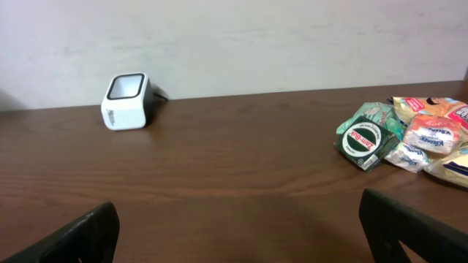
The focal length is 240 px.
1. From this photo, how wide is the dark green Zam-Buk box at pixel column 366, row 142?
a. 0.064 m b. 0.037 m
a
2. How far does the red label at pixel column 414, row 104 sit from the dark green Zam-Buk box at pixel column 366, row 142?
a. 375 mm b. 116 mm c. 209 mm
b
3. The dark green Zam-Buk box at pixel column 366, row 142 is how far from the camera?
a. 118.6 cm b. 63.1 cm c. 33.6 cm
c
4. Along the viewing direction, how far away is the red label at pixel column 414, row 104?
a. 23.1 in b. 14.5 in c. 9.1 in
b
